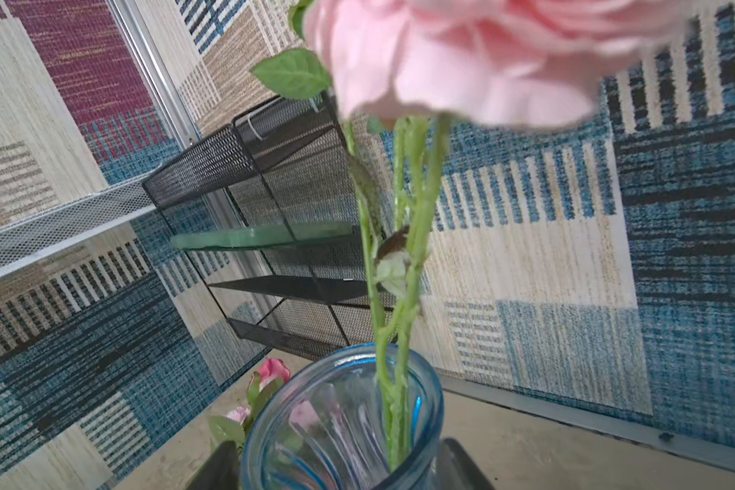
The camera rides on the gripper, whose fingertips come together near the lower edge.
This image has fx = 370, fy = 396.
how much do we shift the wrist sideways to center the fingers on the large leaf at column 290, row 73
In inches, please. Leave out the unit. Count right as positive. -1.2
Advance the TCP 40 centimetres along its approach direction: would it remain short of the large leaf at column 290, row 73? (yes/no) no
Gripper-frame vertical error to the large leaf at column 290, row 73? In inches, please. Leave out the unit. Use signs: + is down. -3.1
